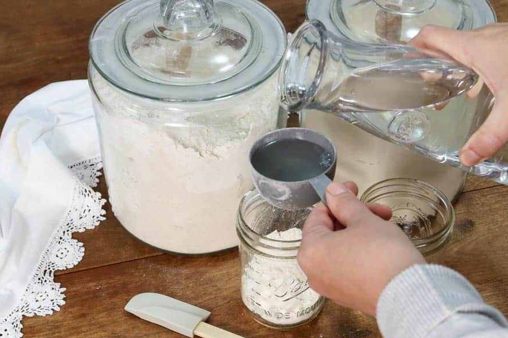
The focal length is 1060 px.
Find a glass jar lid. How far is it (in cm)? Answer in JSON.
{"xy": [187, 43], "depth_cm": 98.5}
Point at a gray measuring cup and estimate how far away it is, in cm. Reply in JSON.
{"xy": [294, 188], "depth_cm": 91.9}
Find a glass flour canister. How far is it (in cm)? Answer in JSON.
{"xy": [184, 110], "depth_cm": 97.4}
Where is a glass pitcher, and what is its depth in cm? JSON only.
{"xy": [414, 98], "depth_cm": 93.6}
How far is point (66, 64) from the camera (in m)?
1.306
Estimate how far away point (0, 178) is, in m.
1.144
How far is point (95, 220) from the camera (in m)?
1.130
